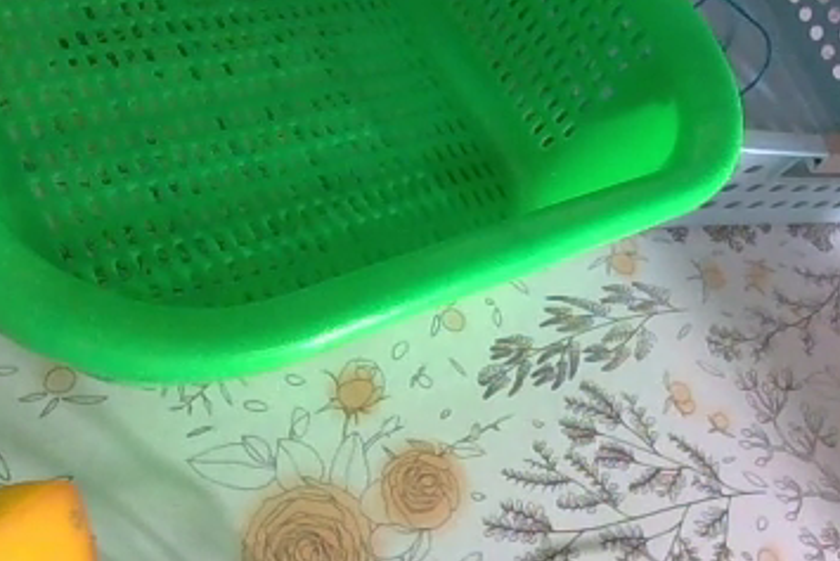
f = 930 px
Q: Which way, right or left, should the robot turn its wrist to bring the flower-print table cover at <793, 420> to the middle of the picture?
A: right
Q: If the flower-print table cover at <793, 420> is the target, which direction of camera turn would correct the aim, right or left?
A: right
Q: In a list sorted by increasing x-coordinate, would an object exactly at the image centre come before or after the green basket at <252, 39>?
A: after
